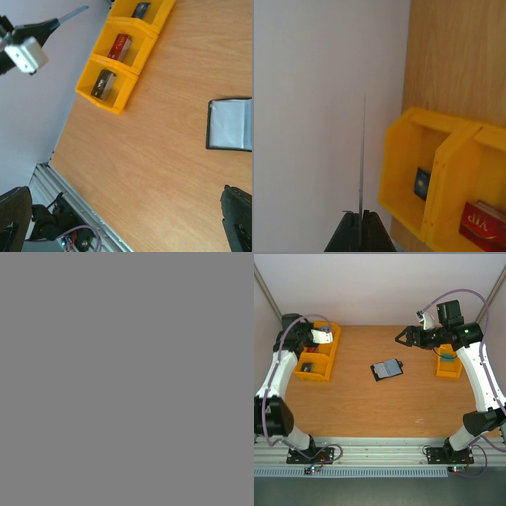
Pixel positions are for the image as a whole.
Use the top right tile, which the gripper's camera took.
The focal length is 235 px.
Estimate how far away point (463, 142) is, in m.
0.299
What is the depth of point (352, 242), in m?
0.068
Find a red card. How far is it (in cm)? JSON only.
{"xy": [490, 224], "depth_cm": 30.7}
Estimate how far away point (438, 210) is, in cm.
32.0
